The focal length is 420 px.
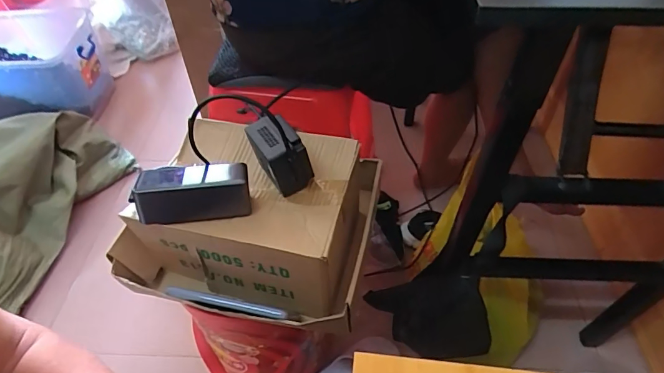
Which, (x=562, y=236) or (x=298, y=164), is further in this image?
(x=562, y=236)

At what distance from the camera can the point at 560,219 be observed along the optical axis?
1044 millimetres

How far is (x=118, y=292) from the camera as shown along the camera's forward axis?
98.7 centimetres

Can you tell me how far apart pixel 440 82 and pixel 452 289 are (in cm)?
40.4

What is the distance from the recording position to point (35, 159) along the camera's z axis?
0.995 m

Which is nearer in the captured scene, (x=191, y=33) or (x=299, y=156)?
(x=299, y=156)

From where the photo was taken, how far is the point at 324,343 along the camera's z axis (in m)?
0.794

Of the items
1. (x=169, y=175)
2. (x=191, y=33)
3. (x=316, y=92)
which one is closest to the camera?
(x=169, y=175)

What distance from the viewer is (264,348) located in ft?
2.167

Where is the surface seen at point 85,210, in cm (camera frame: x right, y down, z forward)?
(-63.7, 6.2, 108.6)

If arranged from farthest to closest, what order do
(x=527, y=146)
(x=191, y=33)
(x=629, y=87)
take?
1. (x=527, y=146)
2. (x=629, y=87)
3. (x=191, y=33)

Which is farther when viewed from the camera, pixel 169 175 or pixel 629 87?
pixel 629 87

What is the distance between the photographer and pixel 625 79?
104.5 centimetres

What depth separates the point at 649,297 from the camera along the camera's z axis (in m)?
0.694

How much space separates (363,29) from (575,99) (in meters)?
0.326

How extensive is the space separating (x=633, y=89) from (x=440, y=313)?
0.816 metres

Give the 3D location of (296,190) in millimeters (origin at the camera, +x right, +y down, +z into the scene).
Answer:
(-45, 5, 526)

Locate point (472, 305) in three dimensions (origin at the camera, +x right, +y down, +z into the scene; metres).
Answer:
(0.224, 0.189, 0.666)

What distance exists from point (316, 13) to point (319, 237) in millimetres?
309

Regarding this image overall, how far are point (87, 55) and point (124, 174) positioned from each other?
0.370m

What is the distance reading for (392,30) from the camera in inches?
26.76

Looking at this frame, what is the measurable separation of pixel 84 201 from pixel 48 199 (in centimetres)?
8.1

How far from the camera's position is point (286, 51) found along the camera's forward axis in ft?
2.196
